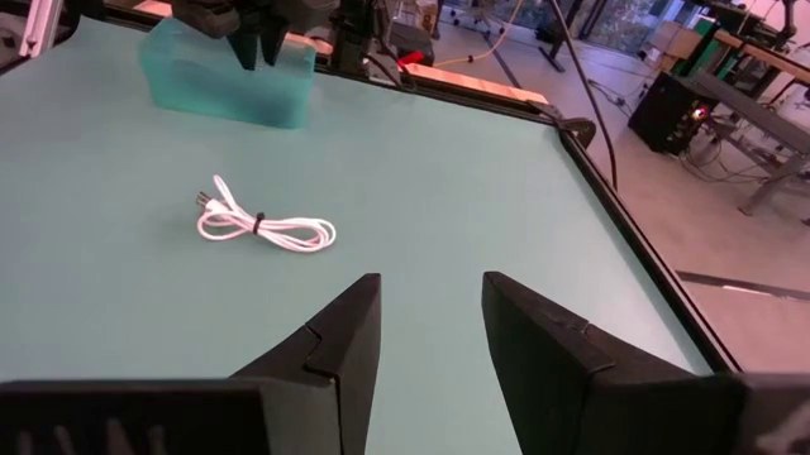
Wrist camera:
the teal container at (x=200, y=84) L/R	left
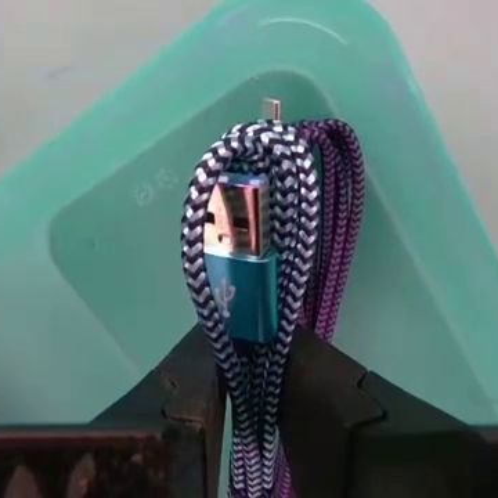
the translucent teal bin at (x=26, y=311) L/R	left
